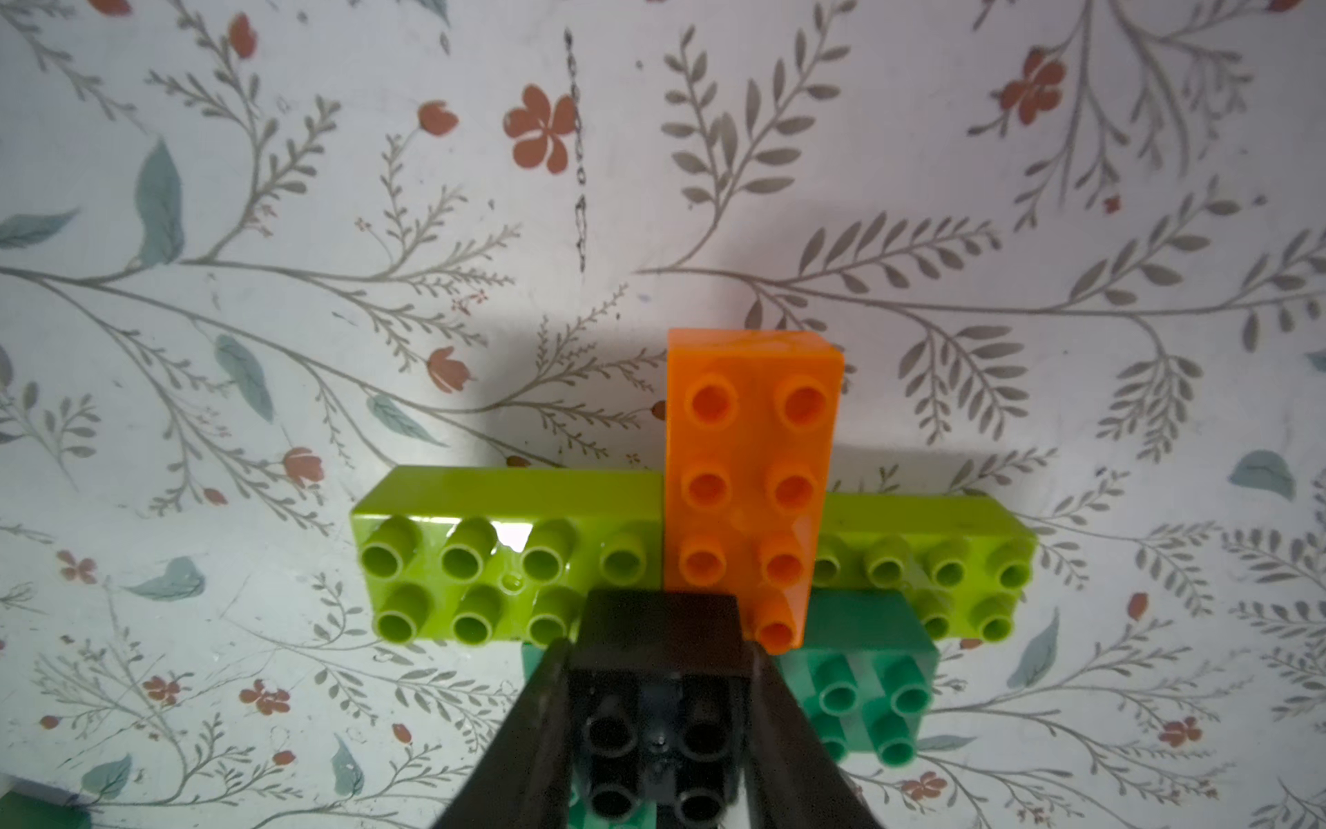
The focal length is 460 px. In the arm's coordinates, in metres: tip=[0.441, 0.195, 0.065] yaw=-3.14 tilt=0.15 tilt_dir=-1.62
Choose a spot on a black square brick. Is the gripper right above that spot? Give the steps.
Black square brick: pixel (657, 625)
Going straight down, the gripper lands at: (660, 669)
Gap right in the image ~ -0.001 m
Gap up in the image ~ 0.012 m
Image right, in the arm's axes = (cos(yaw), sin(yaw)) = (cos(-3.14), sin(-3.14)) = (-1.000, -0.002)
Image up, in the arm's axes = (-sin(yaw), cos(yaw)) = (0.002, -1.000)
Move = gap right * image right + gap up * image up = -0.001 * (-1.000, -0.002) + 0.012 * (0.002, -1.000) = (0.001, -0.012) m
New position = tip + move = (0.441, 0.195) + (0.001, -0.012) = (0.442, 0.183) m
Distance to move = sqrt(0.001**2 + (-0.012)**2) = 0.012 m
Lined up (within 0.02 m)? 0.012 < 0.02, so yes
